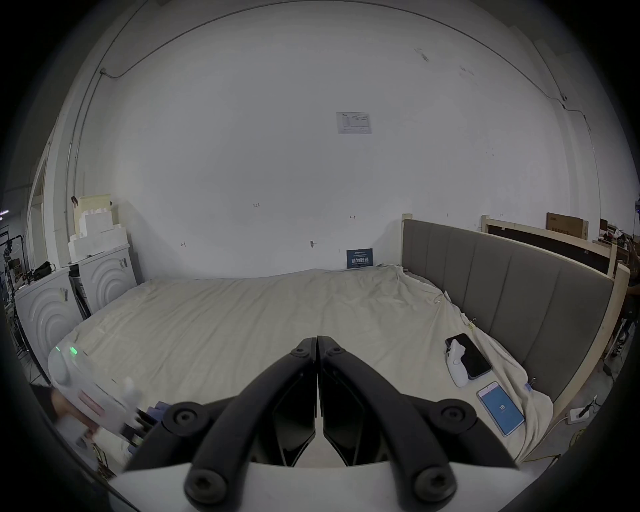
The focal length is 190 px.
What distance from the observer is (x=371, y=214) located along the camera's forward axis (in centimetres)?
117.5

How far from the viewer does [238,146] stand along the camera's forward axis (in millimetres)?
1044

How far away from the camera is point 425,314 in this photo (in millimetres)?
589

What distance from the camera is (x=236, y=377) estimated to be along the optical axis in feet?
1.337

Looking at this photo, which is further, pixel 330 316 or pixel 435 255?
pixel 435 255

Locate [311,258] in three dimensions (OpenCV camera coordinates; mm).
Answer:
(-60, 13, 1242)

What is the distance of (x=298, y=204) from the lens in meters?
1.154

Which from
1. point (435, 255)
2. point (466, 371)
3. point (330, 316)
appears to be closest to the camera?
point (466, 371)

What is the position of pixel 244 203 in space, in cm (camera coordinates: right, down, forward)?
(-49.6, -34.8, 114.0)

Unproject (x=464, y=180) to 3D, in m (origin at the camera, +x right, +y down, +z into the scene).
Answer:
(1.102, -0.585, 1.101)

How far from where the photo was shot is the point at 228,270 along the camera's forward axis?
124.9 cm

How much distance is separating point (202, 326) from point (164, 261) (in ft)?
3.410

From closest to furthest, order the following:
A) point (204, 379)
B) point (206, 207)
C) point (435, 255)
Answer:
point (204, 379)
point (435, 255)
point (206, 207)

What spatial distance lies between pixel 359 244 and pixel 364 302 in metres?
0.555

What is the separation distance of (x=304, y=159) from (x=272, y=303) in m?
0.866

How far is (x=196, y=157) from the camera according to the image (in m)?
1.041

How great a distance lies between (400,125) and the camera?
1017 mm

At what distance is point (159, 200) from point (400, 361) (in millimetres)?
1785

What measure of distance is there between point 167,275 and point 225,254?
25.12 inches

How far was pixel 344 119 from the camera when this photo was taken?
1.013m

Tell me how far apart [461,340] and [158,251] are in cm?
194.9

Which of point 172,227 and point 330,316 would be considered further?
point 172,227

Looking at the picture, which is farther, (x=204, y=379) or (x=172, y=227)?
(x=172, y=227)
